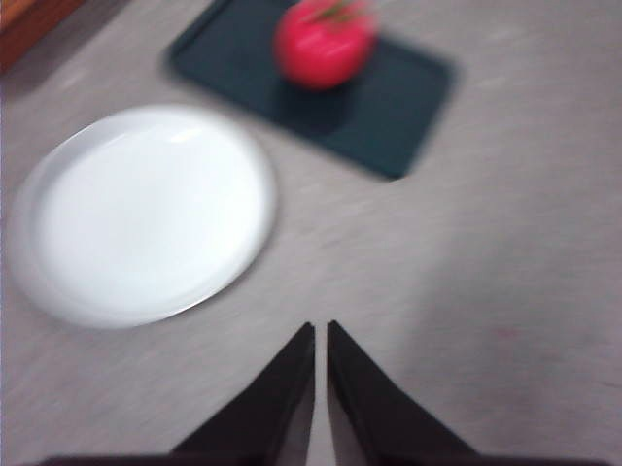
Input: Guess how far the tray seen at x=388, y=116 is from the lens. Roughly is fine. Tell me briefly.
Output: Approximately 43 centimeters.
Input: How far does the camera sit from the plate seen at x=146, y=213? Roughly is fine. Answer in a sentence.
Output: The depth is 36 centimeters.
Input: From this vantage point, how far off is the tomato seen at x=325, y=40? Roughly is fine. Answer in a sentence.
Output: I'd estimate 38 centimeters.
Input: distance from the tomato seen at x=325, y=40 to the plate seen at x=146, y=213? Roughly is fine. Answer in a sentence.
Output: They're about 21 centimeters apart.
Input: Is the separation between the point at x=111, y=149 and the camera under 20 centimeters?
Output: No
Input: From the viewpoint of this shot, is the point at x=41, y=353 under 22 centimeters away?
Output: No
